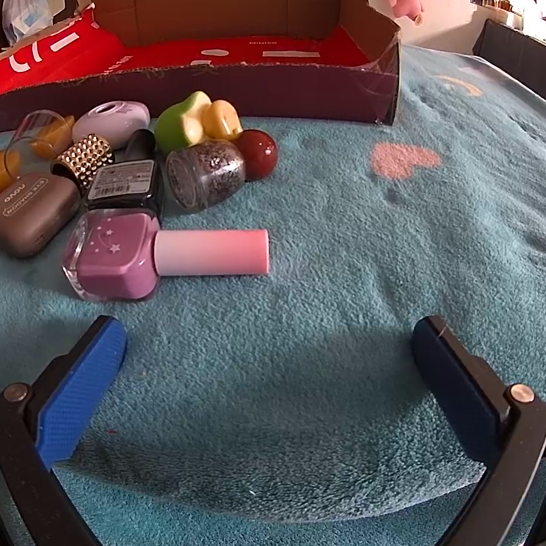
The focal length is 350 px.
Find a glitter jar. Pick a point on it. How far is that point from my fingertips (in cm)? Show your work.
Where the fingertips would meet: at (270, 316), depth ≈ 12.9 cm
Glitter jar: at (205, 174), depth ≈ 15.0 cm
Forward = object depth − fingertip depth = 15.0 − 12.9 = 2.1 cm
Right of the fingertips ≈ -2.9 cm
Down from the fingertips ≈ -5.7 cm
Distance = √(forward² + right² + down²) = √(2.1² + (-2.9)² + (-5.7)²) = 6.7 cm
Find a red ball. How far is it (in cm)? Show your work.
Pixel: (259, 154)
Opposite edges: (249, 129), (267, 176)
Size in the image = √((267 − 249)² + (176 − 129)²) = 50 px
True size ≈ 2.6 cm
Distance = focal length × true size / size in the image = 350 × 2.6 / 50 = 18.2 cm
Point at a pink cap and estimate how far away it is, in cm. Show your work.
Pixel: (165, 261)
Opposite edges: (153, 253), (268, 251)
Size in the image = √((268 − 153)² + (253 − 251)²) = 115 px
True size ≈ 4.2 cm
Distance = focal length × true size / size in the image = 350 × 4.2 / 115 = 12.8 cm
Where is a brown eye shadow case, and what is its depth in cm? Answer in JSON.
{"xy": [33, 213], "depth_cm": 13.4}
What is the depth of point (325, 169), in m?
0.187
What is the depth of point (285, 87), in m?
0.213
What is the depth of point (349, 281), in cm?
12.8
